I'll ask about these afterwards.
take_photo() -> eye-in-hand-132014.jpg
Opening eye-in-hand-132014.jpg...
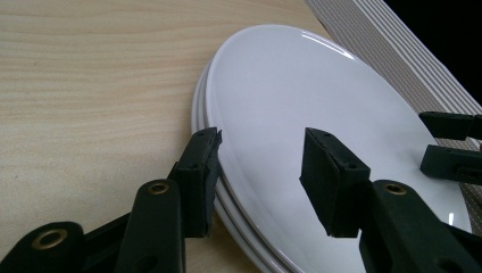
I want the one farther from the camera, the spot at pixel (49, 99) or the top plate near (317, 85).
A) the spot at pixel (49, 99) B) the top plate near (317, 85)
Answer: B)
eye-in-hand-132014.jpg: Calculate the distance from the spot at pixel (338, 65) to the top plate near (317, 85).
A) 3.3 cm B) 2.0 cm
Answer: A)
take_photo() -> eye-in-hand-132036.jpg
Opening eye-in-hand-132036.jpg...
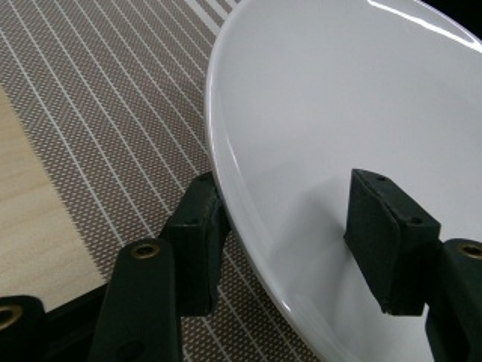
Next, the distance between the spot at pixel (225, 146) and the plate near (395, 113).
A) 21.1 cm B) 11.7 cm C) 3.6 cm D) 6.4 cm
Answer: B)
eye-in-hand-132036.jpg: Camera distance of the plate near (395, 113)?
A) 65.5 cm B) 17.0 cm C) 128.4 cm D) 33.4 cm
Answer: B)
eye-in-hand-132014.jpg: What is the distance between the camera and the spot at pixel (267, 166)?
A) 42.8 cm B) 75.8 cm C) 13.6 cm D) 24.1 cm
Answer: C)
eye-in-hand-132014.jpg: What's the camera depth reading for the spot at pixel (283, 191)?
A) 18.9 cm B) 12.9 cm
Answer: B)
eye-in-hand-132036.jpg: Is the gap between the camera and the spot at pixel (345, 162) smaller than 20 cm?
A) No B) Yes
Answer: B)
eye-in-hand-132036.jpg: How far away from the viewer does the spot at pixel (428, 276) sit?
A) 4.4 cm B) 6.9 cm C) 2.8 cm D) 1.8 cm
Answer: B)
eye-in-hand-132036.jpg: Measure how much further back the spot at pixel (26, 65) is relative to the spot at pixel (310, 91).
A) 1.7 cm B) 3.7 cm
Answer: B)
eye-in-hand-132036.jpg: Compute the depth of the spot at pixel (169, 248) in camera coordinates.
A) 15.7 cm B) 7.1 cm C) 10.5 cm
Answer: B)
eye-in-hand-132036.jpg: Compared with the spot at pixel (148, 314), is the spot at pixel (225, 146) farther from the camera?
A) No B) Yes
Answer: B)
